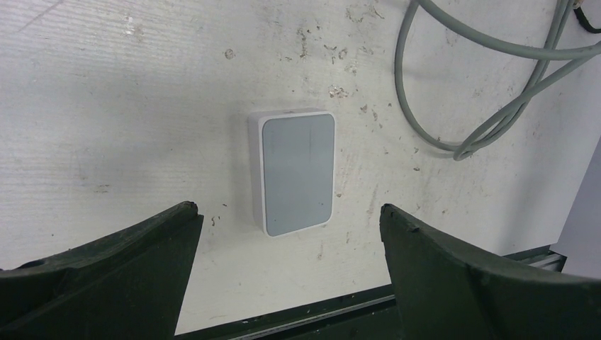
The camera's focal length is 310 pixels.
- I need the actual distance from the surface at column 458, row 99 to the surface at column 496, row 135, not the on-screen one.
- about 10.3 centimetres
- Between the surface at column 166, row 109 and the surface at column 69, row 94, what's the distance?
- about 5.5 centimetres
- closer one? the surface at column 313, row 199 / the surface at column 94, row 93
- the surface at column 94, row 93
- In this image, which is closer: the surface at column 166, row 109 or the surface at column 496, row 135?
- the surface at column 166, row 109
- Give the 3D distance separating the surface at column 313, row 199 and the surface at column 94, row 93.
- about 17.5 centimetres
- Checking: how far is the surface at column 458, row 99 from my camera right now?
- about 35.5 centimetres
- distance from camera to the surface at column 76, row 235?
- about 20.7 centimetres
